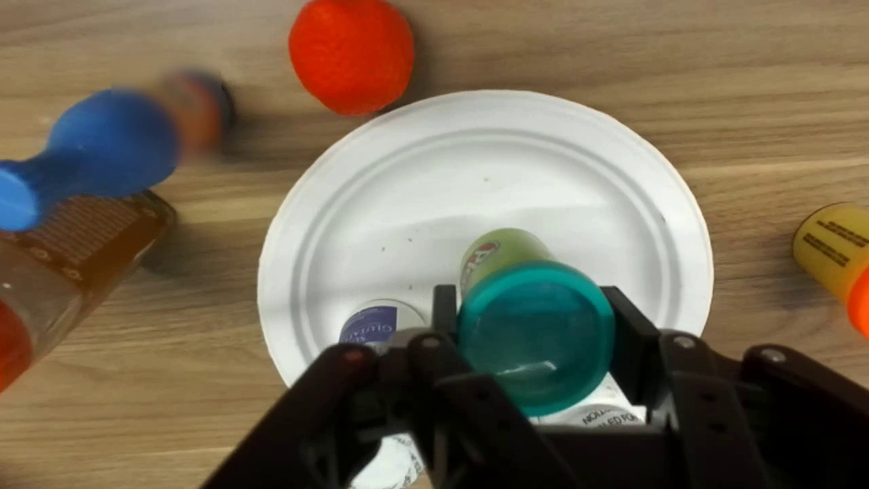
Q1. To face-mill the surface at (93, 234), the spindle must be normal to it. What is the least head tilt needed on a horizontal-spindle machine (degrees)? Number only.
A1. 1

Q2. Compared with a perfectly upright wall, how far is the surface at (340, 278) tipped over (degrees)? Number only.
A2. 81

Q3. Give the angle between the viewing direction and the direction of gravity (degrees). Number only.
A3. 26

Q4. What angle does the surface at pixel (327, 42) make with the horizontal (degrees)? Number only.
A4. 6

